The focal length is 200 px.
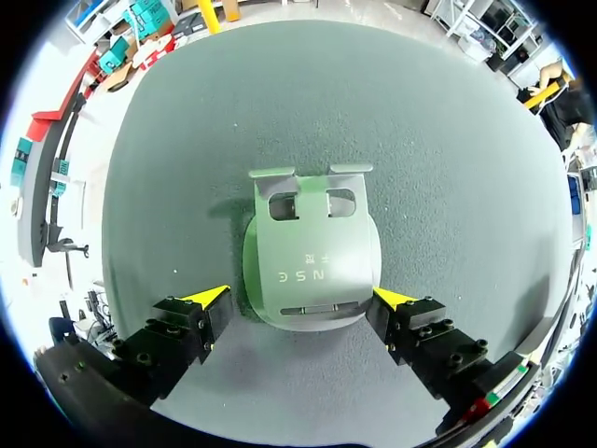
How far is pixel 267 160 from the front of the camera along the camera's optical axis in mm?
120

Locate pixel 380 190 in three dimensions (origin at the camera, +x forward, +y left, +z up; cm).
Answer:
(11.8, -5.1, 1.8)

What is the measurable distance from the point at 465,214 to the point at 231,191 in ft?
0.58

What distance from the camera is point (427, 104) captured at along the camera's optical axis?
0.12 metres

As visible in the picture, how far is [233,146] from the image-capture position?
0.395 ft

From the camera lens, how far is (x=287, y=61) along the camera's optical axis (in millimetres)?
127

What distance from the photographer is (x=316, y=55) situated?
128 mm

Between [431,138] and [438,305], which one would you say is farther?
[431,138]

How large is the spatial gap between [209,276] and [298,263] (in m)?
0.06

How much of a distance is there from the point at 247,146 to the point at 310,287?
0.10 metres

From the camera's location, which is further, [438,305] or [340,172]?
[340,172]

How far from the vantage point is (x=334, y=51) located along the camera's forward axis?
0.423 ft

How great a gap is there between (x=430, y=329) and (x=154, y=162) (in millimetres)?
196

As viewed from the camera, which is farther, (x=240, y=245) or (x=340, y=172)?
(x=240, y=245)

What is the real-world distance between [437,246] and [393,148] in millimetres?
76

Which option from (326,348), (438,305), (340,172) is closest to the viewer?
(438,305)

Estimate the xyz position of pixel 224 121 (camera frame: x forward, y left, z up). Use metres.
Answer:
(0.122, 0.054, 0.070)

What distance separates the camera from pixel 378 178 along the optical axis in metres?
0.12

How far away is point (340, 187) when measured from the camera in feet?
0.33

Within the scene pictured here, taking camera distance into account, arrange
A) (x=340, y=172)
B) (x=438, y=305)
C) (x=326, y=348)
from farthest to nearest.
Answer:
(x=326, y=348) > (x=340, y=172) > (x=438, y=305)

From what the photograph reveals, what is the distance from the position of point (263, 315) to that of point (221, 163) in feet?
0.33

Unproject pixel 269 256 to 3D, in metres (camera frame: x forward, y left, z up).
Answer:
(0.097, 0.016, -0.019)

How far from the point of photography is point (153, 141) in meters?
0.12
